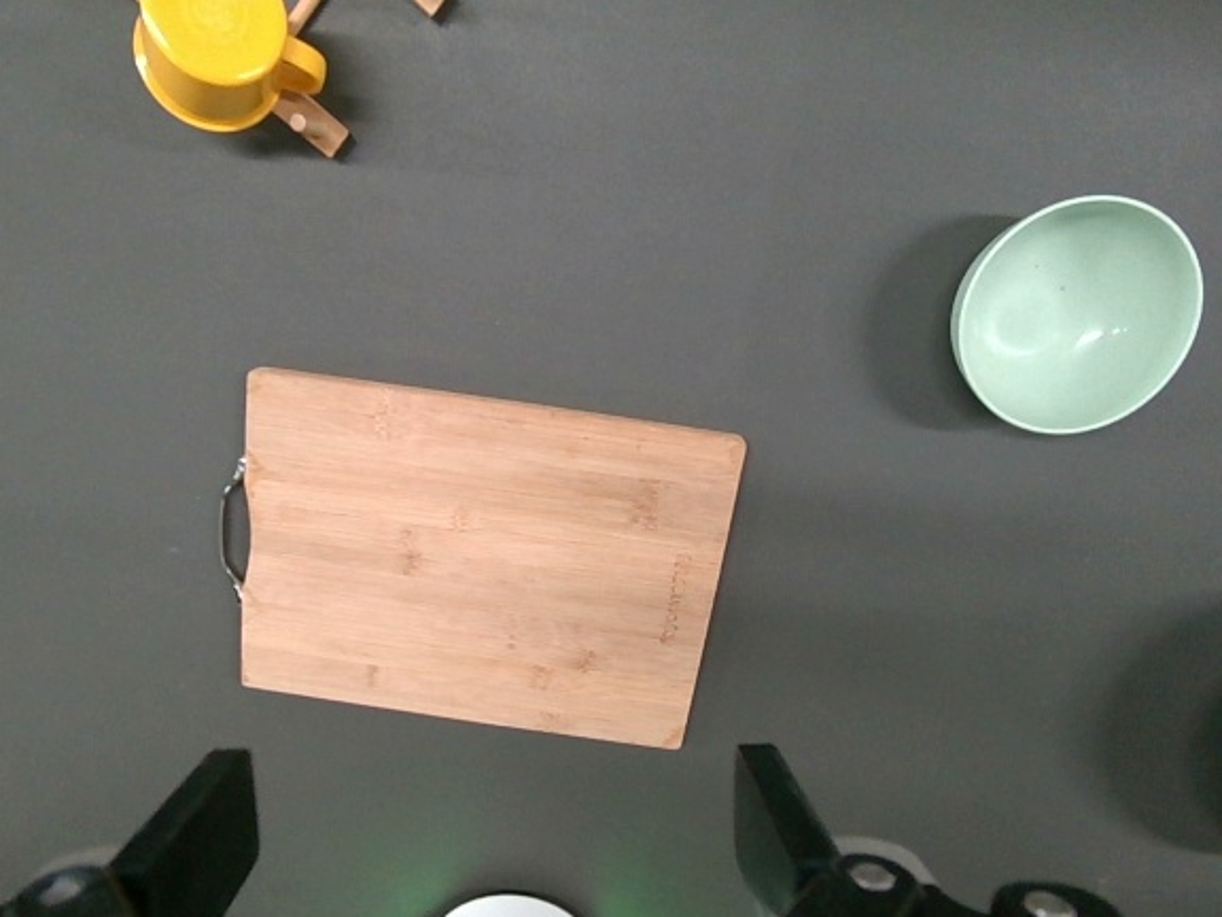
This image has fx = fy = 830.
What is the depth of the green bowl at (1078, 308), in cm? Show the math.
Physical size ≈ 13.0 cm
Edge pixels: (1031, 218), (1129, 413)
Size in the image = √((1129 - 1031)² + (413 - 218)²) = 218 px
Distance = focal length · physical size / size in the image = 830 · 13.0 / 218 = 49.5 cm
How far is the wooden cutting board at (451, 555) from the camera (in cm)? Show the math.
Physical size ≈ 32.4 cm
Edge pixels: (251, 527), (713, 593)
Size in the image = √((713 - 251)² + (593 - 527)²) = 467 px
Distance = focal length · physical size / size in the image = 830 · 32.4 / 467 = 57.6 cm
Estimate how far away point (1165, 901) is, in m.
0.64
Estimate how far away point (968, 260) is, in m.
0.51
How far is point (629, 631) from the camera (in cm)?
58.0
